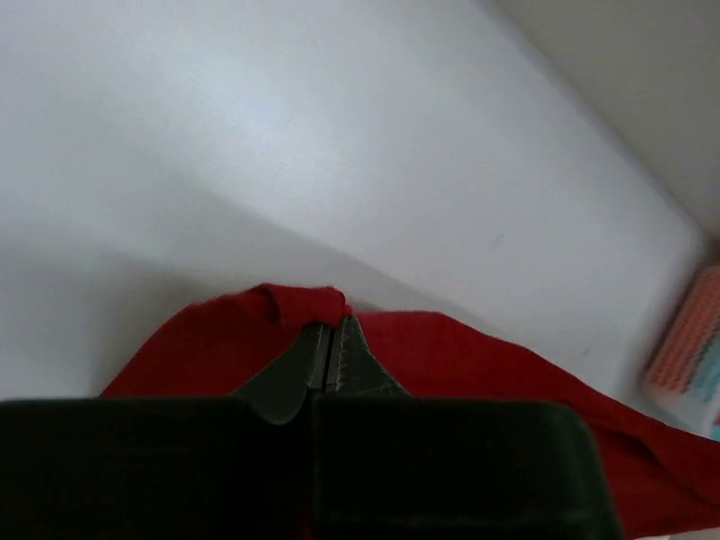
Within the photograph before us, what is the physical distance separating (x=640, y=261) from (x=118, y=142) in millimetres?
560

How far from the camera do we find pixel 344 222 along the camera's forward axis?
37.2 cm

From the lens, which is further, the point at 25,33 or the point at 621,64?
the point at 621,64

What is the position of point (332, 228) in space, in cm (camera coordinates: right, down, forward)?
(-1.6, -3.8, 36.9)

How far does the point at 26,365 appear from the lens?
30.2cm

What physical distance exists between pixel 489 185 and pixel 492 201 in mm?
17

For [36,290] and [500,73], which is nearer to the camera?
[36,290]

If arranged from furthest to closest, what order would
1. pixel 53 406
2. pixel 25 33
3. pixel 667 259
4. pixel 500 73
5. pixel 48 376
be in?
pixel 667 259
pixel 500 73
pixel 48 376
pixel 25 33
pixel 53 406

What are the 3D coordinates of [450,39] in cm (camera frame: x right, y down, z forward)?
(8.5, -20.0, 37.5)

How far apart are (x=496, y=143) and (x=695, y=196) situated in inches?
11.81

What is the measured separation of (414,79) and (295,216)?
0.505 ft

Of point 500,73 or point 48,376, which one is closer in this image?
point 48,376

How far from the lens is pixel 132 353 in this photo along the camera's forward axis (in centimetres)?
32.8

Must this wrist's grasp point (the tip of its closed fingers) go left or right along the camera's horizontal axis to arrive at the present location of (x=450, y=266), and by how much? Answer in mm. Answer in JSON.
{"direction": "right", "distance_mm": 100}

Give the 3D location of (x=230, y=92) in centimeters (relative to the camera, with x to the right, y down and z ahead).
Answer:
(-8.8, -13.2, 31.8)

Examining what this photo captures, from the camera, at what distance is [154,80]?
0.299 metres

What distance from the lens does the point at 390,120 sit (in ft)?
1.211

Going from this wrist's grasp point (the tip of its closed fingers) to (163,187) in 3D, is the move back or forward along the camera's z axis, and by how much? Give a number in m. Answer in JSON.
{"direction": "forward", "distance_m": 0.165}

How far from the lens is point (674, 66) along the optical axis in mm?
380

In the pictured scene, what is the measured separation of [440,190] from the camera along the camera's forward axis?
400 millimetres

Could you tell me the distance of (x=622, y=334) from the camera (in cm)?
53.9

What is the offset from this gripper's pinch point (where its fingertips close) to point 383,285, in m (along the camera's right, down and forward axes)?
(0.034, -0.007, 0.248)

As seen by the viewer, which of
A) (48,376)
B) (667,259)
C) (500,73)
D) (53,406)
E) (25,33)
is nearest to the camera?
(53,406)

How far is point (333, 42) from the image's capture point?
0.339 metres

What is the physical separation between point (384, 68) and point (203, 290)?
0.753 ft

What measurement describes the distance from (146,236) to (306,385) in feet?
0.895

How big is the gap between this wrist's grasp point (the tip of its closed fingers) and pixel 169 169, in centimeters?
22.5
